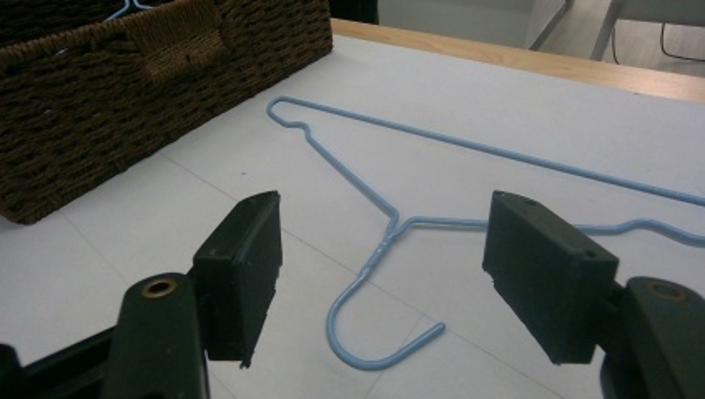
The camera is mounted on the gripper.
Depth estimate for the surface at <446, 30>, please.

approximately 175.9 cm

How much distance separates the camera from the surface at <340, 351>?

approximately 18.8 cm

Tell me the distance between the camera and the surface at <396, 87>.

approximately 38.1 cm

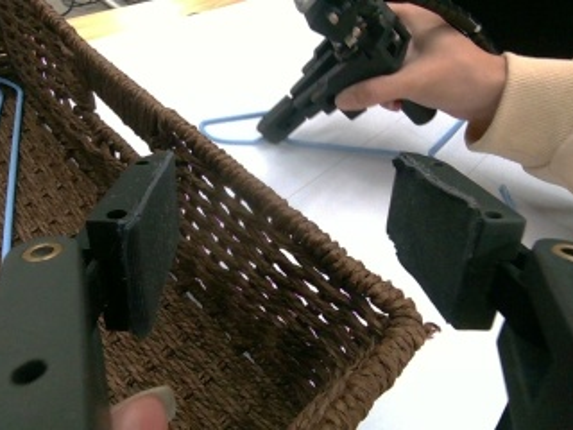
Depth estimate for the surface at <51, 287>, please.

approximately 6.3 cm

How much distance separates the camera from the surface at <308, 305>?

approximately 16.6 cm

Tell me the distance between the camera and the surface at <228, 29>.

approximately 49.0 cm

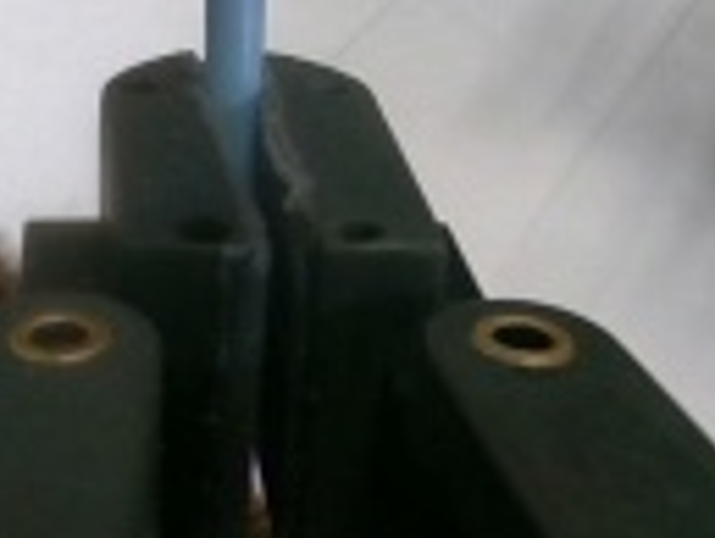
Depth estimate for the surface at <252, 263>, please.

approximately 8.9 cm

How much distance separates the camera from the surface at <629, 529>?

approximately 6.8 cm

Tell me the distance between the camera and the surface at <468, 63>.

approximately 46.9 cm

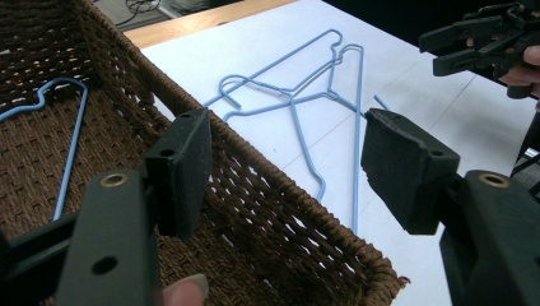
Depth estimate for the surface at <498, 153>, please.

approximately 37.8 cm

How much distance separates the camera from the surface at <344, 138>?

approximately 35.5 cm

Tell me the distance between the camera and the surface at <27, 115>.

approximately 30.0 cm

